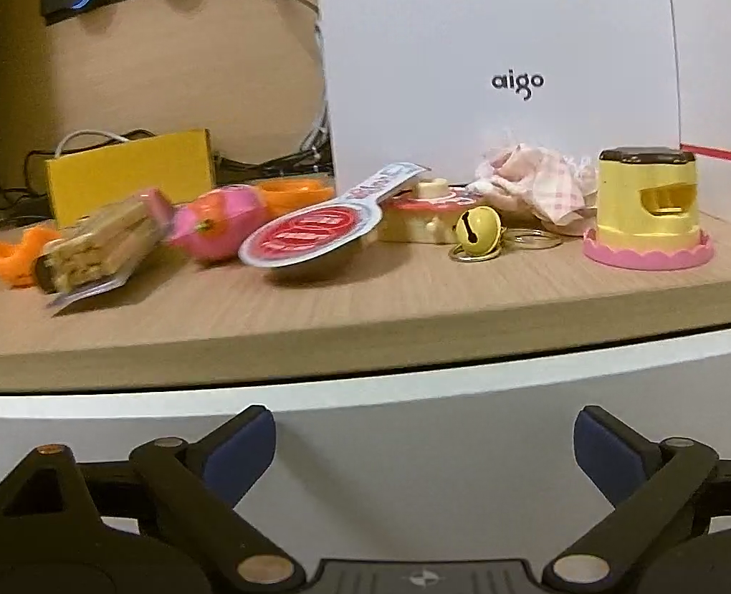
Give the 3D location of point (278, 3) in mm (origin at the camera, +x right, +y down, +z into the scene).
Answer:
(-127, -395, 643)

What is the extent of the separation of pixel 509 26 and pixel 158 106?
1.907 feet

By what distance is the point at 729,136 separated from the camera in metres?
0.215

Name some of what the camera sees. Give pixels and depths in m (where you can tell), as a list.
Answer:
- white box [496,3]: 0.250 m
- yellow-and-pink toy [648,211]
- brass bell [475,230]

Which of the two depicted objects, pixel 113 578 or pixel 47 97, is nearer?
pixel 113 578

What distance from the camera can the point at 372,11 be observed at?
0.256 metres

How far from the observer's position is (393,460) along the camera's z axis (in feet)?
0.519

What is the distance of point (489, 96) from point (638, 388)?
181mm

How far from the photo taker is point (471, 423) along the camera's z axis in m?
0.153

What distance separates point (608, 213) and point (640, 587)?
6.67 inches

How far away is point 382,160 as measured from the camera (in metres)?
0.282

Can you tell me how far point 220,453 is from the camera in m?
0.100

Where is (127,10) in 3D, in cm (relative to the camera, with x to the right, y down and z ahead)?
(-35.5, -40.5, 63.6)

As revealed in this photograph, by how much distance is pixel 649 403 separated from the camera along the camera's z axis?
153 mm

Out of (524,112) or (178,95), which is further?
(178,95)

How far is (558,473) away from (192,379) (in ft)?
0.399

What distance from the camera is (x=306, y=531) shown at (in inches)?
6.14

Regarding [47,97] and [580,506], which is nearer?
[580,506]
